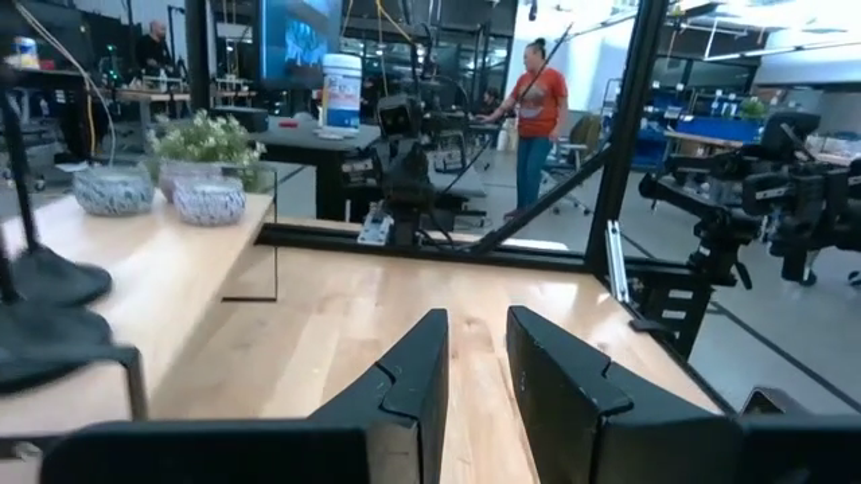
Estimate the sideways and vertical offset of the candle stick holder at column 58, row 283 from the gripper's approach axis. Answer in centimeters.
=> left by 23.0cm; down by 5.1cm
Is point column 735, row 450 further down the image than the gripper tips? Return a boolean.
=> true
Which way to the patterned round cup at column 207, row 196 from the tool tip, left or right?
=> left
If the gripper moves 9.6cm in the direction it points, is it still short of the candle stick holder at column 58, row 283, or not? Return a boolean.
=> true
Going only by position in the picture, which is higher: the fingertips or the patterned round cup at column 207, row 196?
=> the patterned round cup at column 207, row 196
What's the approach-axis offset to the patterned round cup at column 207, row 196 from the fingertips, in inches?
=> roughly 11.4in
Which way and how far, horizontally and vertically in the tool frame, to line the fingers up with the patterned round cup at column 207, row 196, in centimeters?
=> left by 21.8cm; down by 3.7cm
